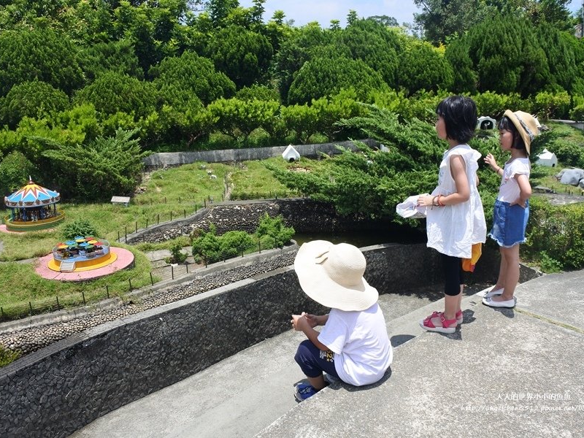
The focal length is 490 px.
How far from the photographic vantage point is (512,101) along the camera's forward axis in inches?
1003

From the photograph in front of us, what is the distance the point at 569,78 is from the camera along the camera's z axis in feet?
93.7

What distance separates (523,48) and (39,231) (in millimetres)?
26189

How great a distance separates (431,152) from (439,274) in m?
2.43

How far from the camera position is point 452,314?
4.30 m

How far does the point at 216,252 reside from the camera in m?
11.5

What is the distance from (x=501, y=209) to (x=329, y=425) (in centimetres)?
282

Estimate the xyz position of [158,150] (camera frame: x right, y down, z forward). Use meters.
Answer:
(-5.44, -2.77, 19.82)

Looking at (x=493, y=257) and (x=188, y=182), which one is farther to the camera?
(x=188, y=182)

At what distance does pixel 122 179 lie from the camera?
15.3 m

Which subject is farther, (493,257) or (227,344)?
(493,257)

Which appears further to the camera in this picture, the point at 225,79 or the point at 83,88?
the point at 225,79

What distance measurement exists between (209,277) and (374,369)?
7.51 m

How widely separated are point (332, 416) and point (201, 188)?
14.4m

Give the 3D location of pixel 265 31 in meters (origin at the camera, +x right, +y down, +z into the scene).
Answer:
(-1.64, -11.62, 30.06)

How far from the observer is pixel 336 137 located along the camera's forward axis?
22638mm

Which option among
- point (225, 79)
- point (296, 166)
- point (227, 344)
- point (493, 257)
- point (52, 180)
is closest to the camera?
point (227, 344)

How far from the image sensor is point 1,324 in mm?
8373

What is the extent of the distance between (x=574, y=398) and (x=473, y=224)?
5.16 feet

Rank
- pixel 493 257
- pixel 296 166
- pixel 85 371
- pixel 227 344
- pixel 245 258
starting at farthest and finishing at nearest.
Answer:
pixel 296 166 > pixel 245 258 > pixel 493 257 > pixel 227 344 > pixel 85 371

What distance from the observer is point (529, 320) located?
4.56 metres

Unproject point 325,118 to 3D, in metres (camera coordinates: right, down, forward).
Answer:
(1.49, -4.42, 21.38)

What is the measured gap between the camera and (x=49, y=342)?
8091mm
